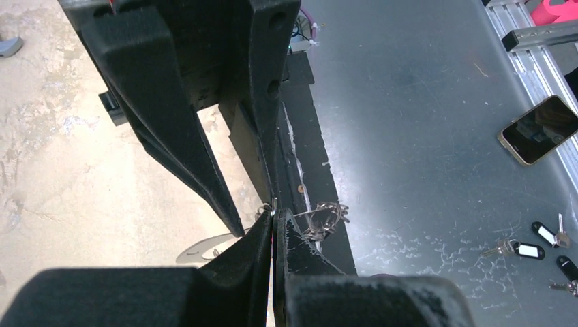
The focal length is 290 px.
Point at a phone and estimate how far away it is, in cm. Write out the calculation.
Position in the image: (542, 129)
Endpoints: (527, 112), (553, 149)
Size in the image = sqrt((553 - 527)**2 + (149 - 112)**2) = 45 px
Physical size ~ 7.5 cm
Distance from the camera = focal length * physical size / size in the image = 290 * 7.5 / 45 = 48.3 cm
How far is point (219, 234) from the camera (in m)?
0.431
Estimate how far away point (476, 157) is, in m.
0.488
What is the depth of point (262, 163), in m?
0.152
